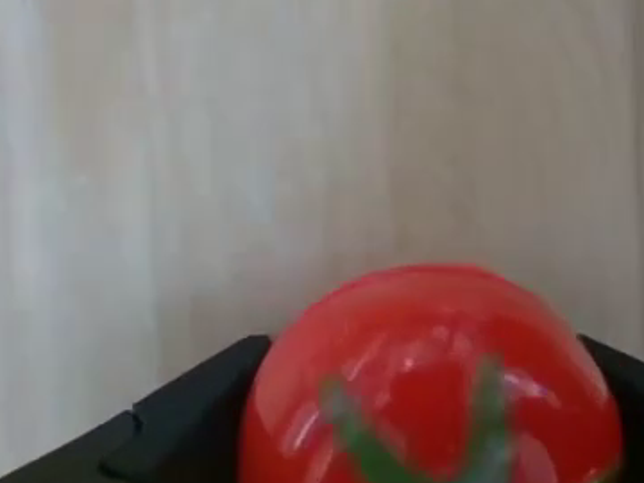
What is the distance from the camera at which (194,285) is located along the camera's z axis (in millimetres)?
113

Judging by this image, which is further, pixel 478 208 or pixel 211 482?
pixel 478 208

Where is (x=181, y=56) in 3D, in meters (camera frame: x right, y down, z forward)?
(-0.026, -0.035, 0.113)

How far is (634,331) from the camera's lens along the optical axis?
0.109m

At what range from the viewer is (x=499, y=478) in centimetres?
6.5

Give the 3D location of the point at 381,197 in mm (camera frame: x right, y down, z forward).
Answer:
(12, -8, 111)

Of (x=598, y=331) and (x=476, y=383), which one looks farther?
(x=598, y=331)

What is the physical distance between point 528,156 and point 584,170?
0.037 ft

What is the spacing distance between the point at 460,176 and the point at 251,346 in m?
0.050

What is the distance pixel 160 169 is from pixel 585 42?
8.5 centimetres

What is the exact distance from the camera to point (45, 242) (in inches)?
4.50

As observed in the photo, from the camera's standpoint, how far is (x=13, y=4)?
0.375 ft

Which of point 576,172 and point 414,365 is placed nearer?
point 414,365

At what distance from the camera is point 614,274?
109mm

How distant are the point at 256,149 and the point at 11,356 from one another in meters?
0.062

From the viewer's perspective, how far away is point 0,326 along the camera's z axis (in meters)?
0.115

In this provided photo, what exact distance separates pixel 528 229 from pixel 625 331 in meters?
0.028

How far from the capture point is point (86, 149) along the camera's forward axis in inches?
4.48

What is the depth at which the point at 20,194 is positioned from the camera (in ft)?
0.376

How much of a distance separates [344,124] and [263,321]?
0.133 ft

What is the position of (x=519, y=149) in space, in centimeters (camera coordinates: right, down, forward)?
(3.8, -1.8, 11.0)
